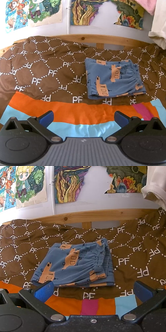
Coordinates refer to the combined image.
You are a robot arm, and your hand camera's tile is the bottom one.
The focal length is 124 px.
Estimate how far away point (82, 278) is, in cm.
30.6
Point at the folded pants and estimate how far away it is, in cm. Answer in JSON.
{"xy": [75, 265], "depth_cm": 35.0}
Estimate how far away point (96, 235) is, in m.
0.554
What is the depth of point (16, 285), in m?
0.333
